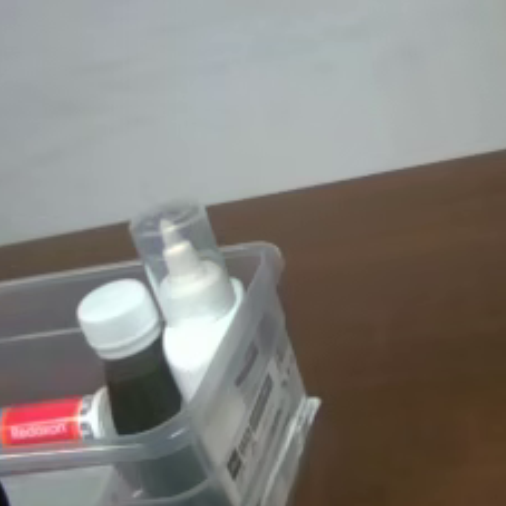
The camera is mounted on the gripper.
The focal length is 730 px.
Query: What gripper opening do I need for the white cap located at <117, 313>? Give it in m.
Result: 0.029m
Query: Work out how far the white cap located at <117, 313> is from the camera's viewpoint.
A: 0.579m B: 0.284m C: 0.139m D: 1.184m
Result: B
